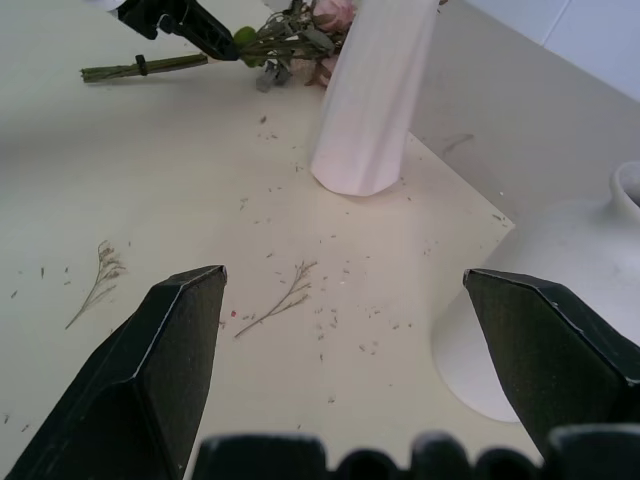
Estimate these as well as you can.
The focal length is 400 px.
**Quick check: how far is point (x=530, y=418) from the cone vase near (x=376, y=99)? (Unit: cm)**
Around 21.4 centimeters.

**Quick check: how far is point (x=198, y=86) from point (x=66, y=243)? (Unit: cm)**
Around 20.3 centimeters.

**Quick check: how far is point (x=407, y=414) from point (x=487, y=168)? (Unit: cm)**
Around 25.1 centimeters.

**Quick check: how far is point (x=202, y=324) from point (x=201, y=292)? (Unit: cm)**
Around 0.7 centimeters.

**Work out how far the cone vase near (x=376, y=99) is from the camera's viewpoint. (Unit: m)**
Around 0.252 meters.

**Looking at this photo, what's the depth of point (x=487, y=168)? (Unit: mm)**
Around 370 millimeters.

